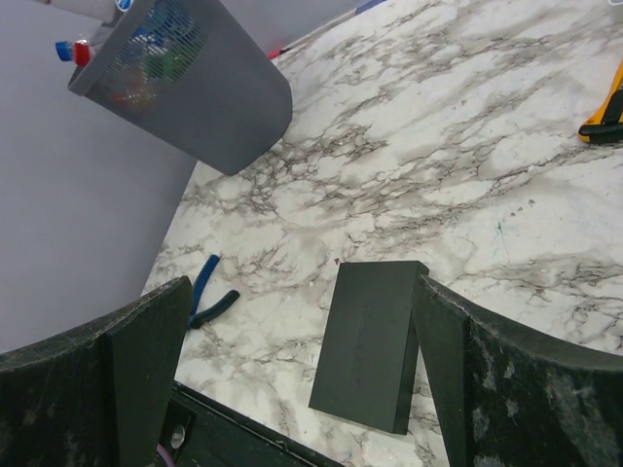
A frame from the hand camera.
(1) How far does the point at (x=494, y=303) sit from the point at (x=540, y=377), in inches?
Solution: 11.8 in.
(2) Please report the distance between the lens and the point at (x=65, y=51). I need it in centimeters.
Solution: 62.4 cm.
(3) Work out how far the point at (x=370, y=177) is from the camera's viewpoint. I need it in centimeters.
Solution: 50.3 cm.
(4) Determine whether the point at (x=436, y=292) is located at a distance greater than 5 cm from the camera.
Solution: Yes.
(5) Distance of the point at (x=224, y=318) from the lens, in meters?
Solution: 0.581 m.
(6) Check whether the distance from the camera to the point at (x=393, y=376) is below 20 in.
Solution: Yes.
